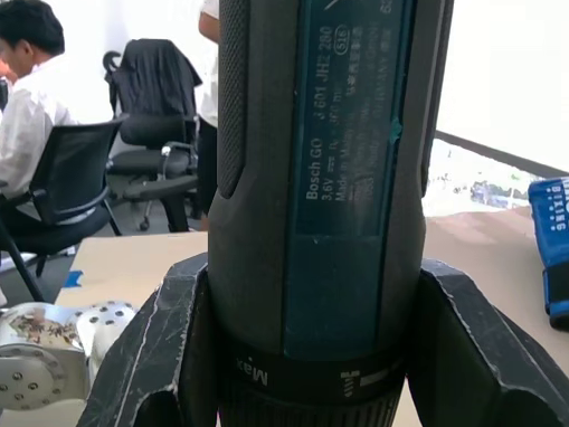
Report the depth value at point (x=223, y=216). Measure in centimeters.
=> About 6.9 cm.
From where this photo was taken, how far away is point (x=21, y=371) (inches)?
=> Roughly 10.1 in from the viewpoint.
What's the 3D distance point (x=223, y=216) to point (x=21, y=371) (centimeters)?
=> Close to 25.8 cm.
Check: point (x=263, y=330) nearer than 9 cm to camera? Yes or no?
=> Yes
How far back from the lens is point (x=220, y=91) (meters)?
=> Depth: 0.066 m.
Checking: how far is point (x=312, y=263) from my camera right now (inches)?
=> 2.5 in.
